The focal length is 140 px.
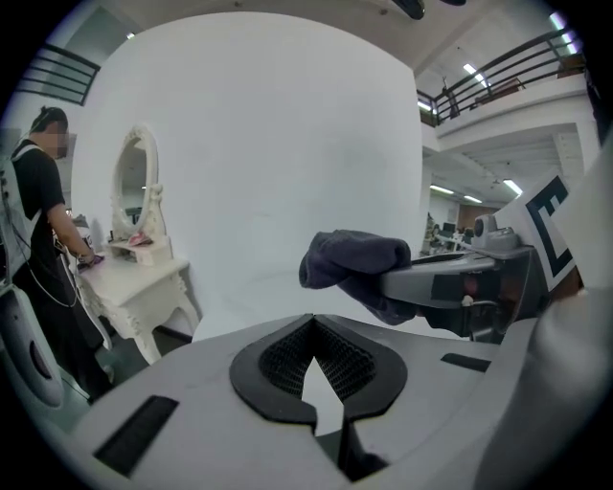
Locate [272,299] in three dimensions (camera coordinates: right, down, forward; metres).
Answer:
(-0.132, 0.190, 0.469)

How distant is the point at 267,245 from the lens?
2.206ft

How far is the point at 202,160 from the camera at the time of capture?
557 millimetres

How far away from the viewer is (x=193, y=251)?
0.662 m

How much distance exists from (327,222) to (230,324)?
0.543 metres

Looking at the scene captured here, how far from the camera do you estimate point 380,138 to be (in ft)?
1.868

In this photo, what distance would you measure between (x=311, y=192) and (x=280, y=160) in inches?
8.07

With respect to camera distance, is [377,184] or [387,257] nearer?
[387,257]

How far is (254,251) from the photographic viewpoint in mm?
675

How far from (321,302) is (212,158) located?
2.635 feet

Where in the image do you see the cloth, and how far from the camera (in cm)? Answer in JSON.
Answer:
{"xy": [354, 264], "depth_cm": 12.1}

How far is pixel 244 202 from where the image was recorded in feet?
2.037

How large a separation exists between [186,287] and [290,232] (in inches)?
27.24

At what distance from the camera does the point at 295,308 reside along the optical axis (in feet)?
1.419

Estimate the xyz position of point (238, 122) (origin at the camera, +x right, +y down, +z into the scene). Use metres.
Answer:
(-0.342, -0.578, 0.526)

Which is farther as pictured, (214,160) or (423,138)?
(423,138)

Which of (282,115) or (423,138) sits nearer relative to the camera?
(282,115)

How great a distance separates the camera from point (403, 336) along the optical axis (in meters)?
0.066
